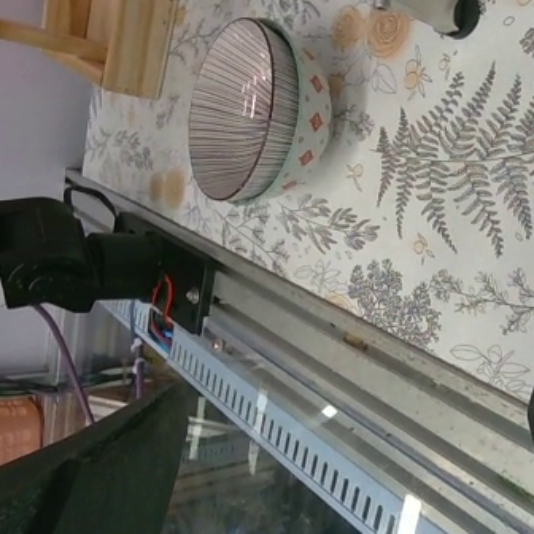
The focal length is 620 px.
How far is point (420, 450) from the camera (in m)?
0.37
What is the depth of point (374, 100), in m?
0.40
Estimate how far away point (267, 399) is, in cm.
48.1
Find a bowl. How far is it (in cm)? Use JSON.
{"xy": [245, 105], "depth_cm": 44.0}
